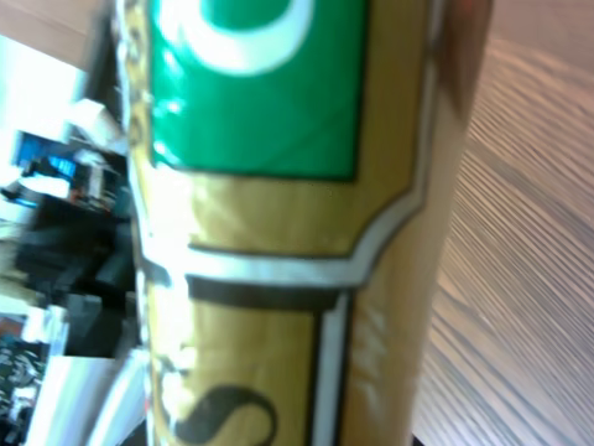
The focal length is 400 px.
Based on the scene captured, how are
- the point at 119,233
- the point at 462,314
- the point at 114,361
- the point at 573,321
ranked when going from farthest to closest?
the point at 114,361, the point at 119,233, the point at 462,314, the point at 573,321

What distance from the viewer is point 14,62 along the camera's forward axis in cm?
287.6

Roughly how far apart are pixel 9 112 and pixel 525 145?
3.73m

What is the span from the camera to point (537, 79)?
30.2 centimetres

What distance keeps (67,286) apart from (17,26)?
644 mm

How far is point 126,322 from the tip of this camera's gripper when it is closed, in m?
0.35

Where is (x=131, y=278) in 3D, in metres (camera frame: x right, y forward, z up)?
(-0.158, 0.374, -0.053)

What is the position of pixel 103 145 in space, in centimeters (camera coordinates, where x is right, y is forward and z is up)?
(-16.5, 33.0, 6.6)

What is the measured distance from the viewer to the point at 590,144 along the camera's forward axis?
0.26 meters

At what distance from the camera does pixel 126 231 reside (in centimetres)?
36.5

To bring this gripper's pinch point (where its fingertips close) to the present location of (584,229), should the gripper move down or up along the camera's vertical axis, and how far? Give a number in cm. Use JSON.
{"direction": "up", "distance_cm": 3.0}

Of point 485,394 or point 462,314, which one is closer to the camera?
point 485,394

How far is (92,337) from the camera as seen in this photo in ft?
1.29

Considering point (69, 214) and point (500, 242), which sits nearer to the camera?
point (500, 242)

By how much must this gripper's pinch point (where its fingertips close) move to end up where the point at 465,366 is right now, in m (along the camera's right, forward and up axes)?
(0.126, 0.197, -0.067)

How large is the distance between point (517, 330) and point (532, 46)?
0.21m

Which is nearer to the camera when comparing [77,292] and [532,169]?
[532,169]

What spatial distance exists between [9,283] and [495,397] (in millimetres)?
1665

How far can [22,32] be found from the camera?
72.4cm

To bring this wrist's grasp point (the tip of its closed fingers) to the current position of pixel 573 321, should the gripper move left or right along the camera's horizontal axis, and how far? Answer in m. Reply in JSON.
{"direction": "right", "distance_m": 0.170}

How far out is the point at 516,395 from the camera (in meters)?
0.26

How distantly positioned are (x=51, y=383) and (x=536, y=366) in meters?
0.47

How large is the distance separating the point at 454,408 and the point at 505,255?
113 millimetres

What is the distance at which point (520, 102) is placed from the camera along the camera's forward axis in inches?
12.19

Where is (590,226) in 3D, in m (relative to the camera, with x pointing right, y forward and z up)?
(0.177, 0.252, -0.002)

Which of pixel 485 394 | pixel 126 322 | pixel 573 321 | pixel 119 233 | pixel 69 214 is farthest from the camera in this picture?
pixel 126 322

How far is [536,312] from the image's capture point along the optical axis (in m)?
0.26
